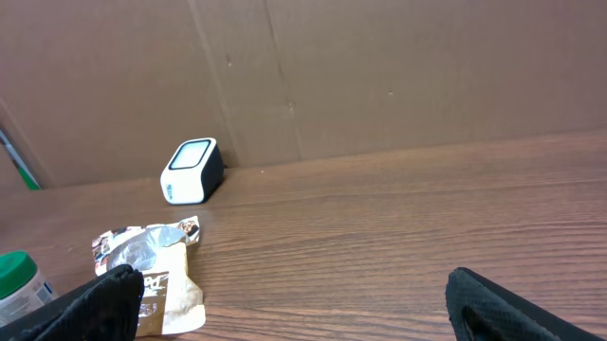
### Compute the distance from the fingertips to the green lid. Give it in millimeters. Digits only.
413

